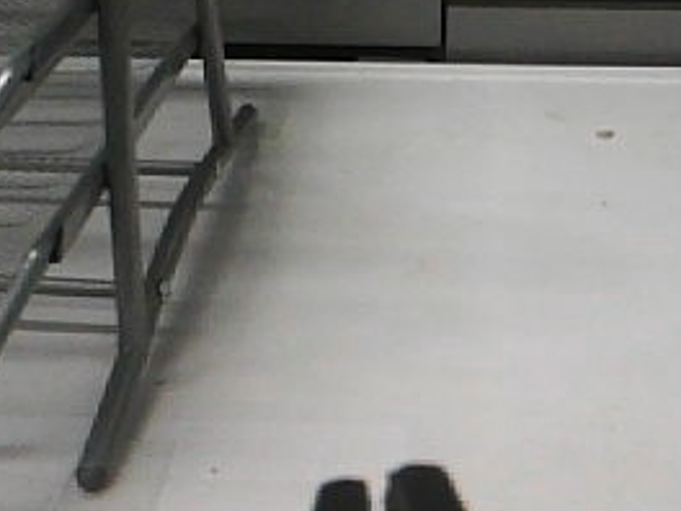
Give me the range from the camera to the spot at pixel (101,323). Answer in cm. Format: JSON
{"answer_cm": 47.5}
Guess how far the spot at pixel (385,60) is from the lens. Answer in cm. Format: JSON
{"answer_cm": 70.0}
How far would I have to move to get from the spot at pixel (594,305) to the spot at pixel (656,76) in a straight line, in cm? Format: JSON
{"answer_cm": 23.1}
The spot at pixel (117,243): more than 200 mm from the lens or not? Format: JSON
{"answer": true}
